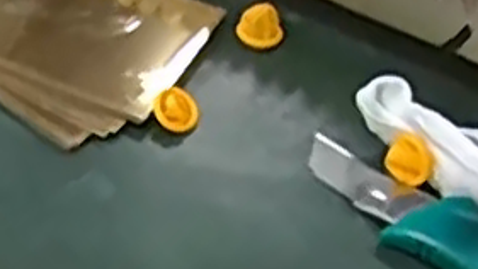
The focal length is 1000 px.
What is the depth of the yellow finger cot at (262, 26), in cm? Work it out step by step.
Endpoints: (262, 1), (262, 51)
Actual size ≈ 2.3 cm
Apparent size = 51 − 1 = 50 px
Depth = focal length × actual size / apparent size = 1000 × 2.3 / 50 = 46.0 cm
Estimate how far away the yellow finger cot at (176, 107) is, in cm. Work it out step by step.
Endpoints: (175, 86), (175, 135)
Actual size ≈ 2.1 cm
Apparent size = 135 − 86 = 49 px
Depth = focal length × actual size / apparent size = 1000 × 2.1 / 49 = 42.9 cm
